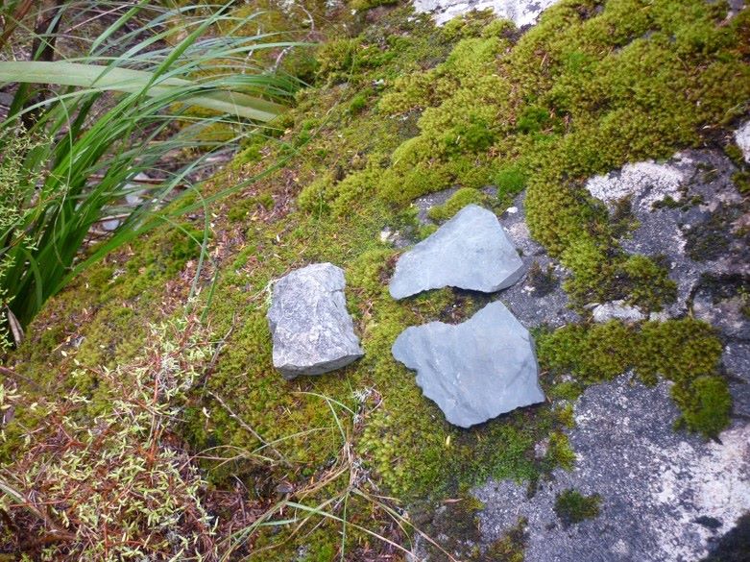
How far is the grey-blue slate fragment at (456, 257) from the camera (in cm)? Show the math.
Edges: (395, 265), (524, 265)
True span ~ 11.5 cm
Span in pixels = 524 - 395 = 129 px
Focal length ~ 710 px
Distance from the camera = focal length * true span / span in pixels = 710 * 11.5 / 129 = 63.3 cm
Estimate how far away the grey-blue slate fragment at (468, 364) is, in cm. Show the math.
Edges: (416, 383), (533, 347)
True span ~ 10.1 cm
Span in pixels = sqrt((533 - 416)**2 + (383 - 347)**2) = 122 px
Distance from the camera = focal length * true span / span in pixels = 710 * 10.1 / 122 = 58.8 cm
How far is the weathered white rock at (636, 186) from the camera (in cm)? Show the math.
Edges: (586, 181), (679, 193)
True span ~ 7.9 cm
Span in pixels = sqrt((679 - 586)**2 + (193 - 181)**2) = 94 px
Distance from the camera = focal length * true span / span in pixels = 710 * 7.9 / 94 = 59.7 cm
